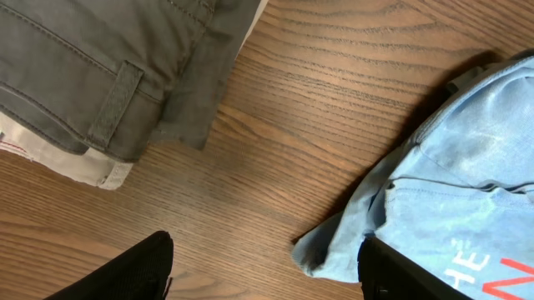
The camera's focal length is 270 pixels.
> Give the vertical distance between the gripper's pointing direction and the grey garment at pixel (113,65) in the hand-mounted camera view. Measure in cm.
You need 5.2 centimetres up.
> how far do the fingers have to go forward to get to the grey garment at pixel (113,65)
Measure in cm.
Around 6.6 centimetres forward.
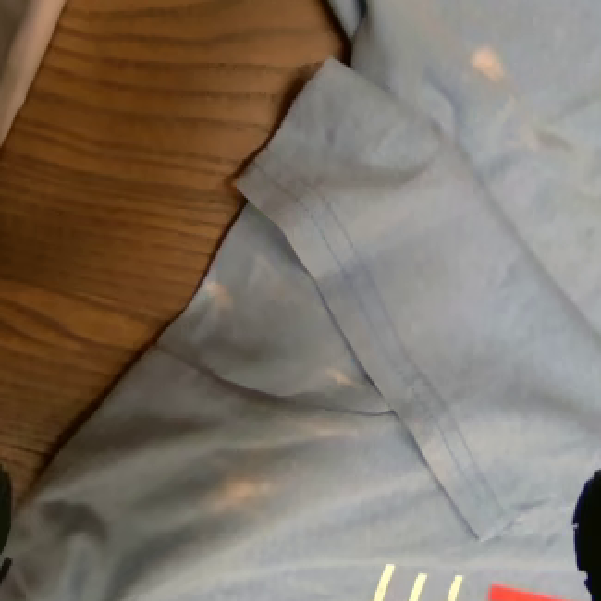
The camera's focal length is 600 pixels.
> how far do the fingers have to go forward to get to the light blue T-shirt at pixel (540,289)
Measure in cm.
Around 12.5 centimetres forward.
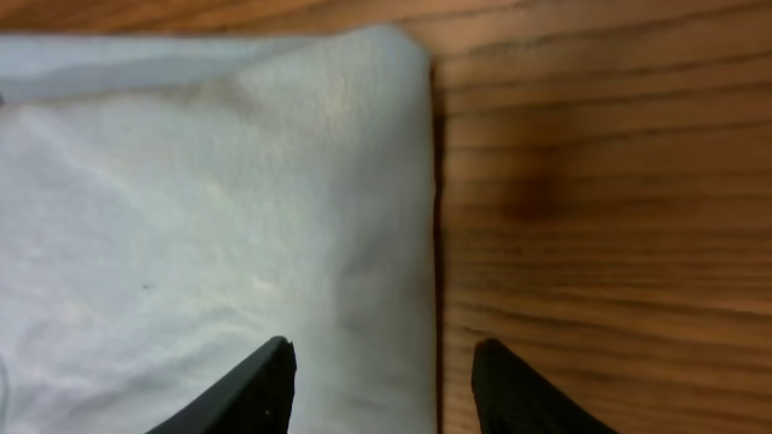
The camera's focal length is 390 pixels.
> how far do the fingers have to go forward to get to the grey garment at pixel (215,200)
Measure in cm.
Around 6.6 centimetres forward.
